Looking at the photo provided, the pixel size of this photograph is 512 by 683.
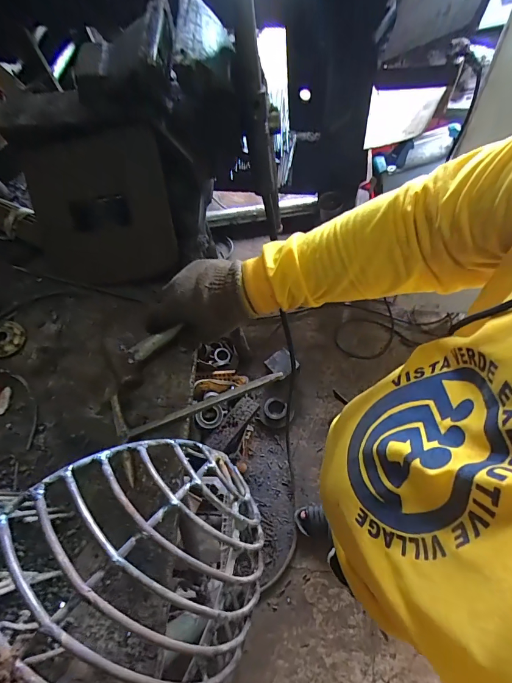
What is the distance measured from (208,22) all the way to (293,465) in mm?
1141

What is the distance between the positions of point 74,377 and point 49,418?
2.40 inches

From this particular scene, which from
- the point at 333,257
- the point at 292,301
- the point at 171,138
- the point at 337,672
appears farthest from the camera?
the point at 337,672

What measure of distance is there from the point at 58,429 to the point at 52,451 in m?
0.029

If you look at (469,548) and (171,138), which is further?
(171,138)

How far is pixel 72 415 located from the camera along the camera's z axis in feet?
1.603

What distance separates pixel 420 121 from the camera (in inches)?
47.32

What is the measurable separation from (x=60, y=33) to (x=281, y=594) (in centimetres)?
193.1

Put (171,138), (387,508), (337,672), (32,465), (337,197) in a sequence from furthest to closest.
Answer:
(337,197) → (337,672) → (171,138) → (32,465) → (387,508)

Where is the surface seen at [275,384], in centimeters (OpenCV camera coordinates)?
(7.9, 16.9, 131.9)

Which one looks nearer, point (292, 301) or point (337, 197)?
point (292, 301)

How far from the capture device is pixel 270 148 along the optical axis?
20.84 inches

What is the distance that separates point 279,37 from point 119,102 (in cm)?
73.4

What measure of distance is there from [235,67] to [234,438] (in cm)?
92.5

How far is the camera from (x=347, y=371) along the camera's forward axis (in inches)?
54.35

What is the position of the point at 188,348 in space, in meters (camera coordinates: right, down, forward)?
(-0.090, 0.013, 0.499)

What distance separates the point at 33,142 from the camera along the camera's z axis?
1.707 ft

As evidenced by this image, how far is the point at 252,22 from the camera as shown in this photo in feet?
1.368

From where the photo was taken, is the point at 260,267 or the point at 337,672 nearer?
the point at 260,267

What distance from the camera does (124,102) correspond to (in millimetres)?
462

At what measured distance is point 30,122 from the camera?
20.61 inches

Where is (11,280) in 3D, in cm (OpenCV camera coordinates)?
(-36.9, -8.7, 59.8)

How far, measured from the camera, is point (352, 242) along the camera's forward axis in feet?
1.157
